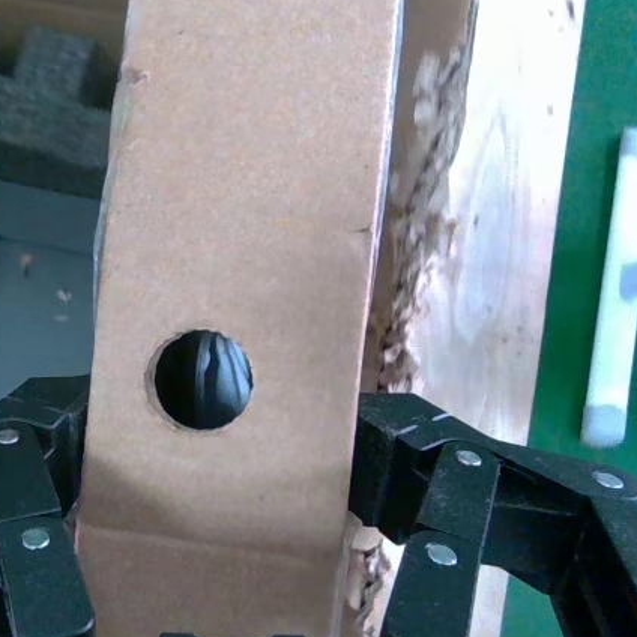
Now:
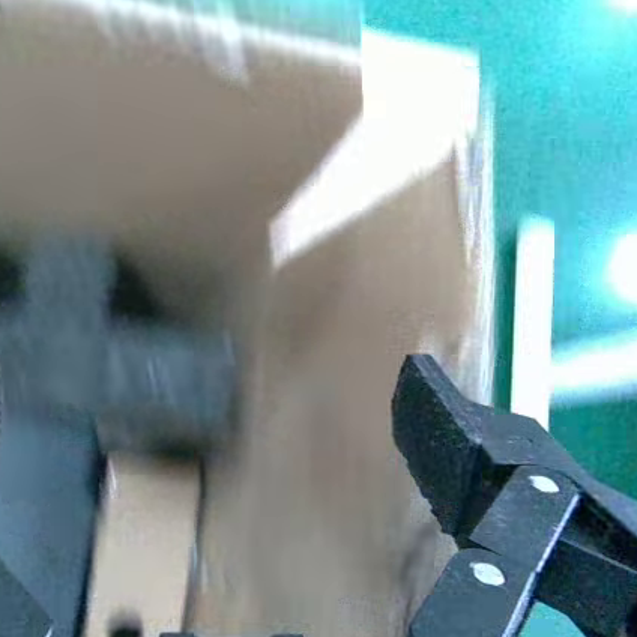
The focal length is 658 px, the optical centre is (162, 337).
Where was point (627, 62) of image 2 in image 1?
out of view
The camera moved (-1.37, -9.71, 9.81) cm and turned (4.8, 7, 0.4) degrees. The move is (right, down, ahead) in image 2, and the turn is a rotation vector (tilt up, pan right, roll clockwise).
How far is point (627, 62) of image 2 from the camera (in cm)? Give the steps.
Same point in image 1: out of view, so can't triangulate
Depth ≈ 39.0 cm
